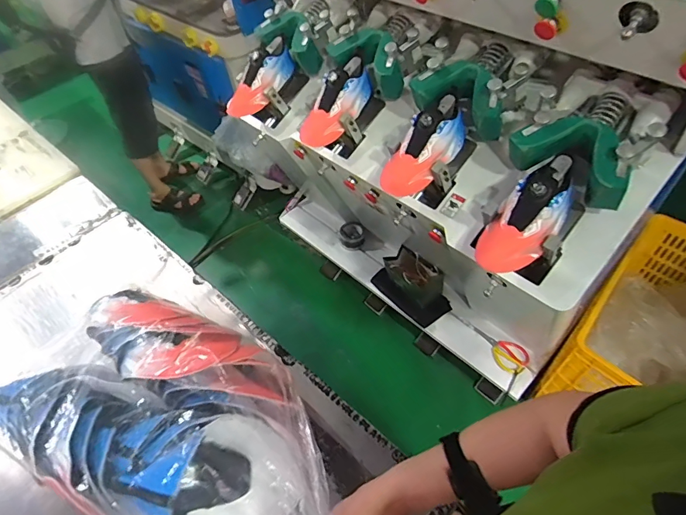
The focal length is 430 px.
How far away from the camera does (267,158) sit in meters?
1.683

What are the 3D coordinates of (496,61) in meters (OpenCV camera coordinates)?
(0.364, -0.466, 1.018)

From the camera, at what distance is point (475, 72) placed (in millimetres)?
993

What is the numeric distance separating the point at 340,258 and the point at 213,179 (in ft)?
3.503

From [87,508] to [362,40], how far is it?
3.712ft

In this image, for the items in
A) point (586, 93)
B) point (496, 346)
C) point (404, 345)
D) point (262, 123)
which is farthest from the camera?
point (404, 345)

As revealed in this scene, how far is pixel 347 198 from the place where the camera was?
1556mm

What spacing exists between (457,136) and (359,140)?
29.6 cm

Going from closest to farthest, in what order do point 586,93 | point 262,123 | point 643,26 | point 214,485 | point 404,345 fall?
point 214,485 < point 643,26 < point 586,93 < point 262,123 < point 404,345

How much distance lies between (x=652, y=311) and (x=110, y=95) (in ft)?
7.419

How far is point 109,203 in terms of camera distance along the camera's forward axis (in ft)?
3.858

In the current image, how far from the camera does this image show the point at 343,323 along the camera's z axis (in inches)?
70.86

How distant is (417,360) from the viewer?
5.416ft

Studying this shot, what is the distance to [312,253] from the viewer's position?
6.528 ft

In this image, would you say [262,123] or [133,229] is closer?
[133,229]

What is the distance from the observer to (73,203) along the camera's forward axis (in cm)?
117.7

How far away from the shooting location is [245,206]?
2.247m

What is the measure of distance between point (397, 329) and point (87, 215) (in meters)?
1.158

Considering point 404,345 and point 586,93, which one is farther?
point 404,345

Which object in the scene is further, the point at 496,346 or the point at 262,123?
the point at 496,346

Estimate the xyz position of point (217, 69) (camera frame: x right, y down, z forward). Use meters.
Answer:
(-0.520, -0.775, 1.773)

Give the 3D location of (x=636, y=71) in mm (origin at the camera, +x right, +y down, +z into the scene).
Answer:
(560, -354, 817)

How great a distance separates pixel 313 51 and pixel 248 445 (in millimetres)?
1064
